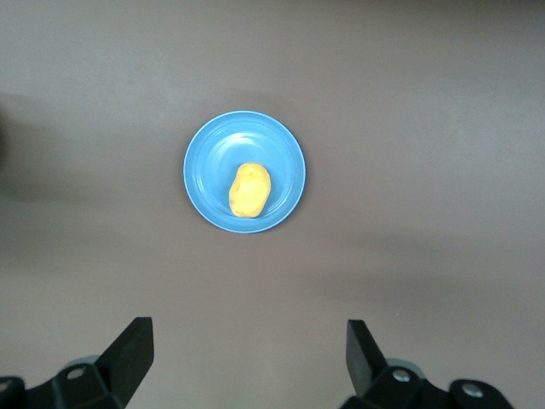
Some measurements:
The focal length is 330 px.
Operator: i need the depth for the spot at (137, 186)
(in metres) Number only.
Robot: 0.563
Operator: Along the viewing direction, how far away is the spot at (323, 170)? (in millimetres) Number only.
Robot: 551
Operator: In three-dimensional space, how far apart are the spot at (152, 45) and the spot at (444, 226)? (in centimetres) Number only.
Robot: 56.7
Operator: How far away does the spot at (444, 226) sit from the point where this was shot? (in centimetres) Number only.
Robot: 56.1
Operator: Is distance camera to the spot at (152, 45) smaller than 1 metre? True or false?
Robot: True
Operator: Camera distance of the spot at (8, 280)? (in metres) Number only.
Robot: 0.597
